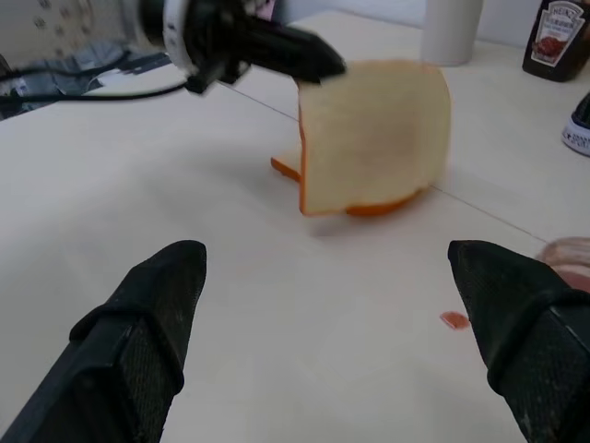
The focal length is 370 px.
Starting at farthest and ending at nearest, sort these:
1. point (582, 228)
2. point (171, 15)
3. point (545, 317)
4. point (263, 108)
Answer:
point (263, 108)
point (582, 228)
point (171, 15)
point (545, 317)

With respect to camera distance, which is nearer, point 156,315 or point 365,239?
point 156,315

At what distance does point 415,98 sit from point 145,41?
0.209 metres

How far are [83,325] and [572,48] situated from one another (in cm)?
59.8

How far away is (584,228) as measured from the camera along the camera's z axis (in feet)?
0.960

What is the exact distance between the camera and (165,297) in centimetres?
7.3

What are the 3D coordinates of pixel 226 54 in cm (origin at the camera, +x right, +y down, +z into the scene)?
(-4.7, -11.9, 25.8)

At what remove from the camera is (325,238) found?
0.307 metres

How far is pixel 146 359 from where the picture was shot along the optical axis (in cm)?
6.5

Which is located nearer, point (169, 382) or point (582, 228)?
point (169, 382)

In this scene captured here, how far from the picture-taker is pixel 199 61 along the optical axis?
253mm

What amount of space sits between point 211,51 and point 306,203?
0.131 metres

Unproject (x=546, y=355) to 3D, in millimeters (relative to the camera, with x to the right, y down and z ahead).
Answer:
(45, 24, 63)

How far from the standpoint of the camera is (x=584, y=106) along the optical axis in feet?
1.153

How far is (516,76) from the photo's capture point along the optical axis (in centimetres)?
51.2

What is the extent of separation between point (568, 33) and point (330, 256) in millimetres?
439

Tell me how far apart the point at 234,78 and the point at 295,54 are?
0.064 m

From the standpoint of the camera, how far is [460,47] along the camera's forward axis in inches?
20.83

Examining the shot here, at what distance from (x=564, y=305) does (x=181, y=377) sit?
76mm

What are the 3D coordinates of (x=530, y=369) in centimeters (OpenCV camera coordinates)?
(4.5, 2.8, 6.7)

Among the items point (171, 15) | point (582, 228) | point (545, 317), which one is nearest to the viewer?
point (545, 317)

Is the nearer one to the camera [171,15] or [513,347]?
[513,347]

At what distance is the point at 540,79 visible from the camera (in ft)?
1.635
